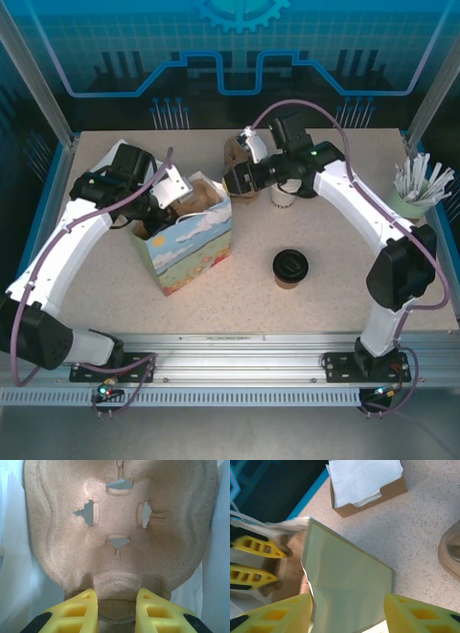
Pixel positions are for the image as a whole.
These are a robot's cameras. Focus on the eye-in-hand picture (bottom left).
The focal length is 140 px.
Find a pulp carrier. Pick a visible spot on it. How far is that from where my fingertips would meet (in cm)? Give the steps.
Where the fingertips would meet: at (116, 597), depth: about 9.3 cm
Pulp carrier: at (115, 514), depth: about 9.7 cm
Ahead = object depth - fingertip depth = 9.7 - 9.3 = 0.4 cm
Right of the fingertips: about -0.1 cm
Down from the fingertips: about -5.6 cm
Distance = sqrt(ahead^2 + right^2 + down^2) = sqrt(0.4^2 + (-0.1)^2 + (-5.6)^2) = 5.6 cm
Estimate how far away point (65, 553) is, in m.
0.093
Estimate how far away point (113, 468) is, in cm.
8.3
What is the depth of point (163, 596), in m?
0.091
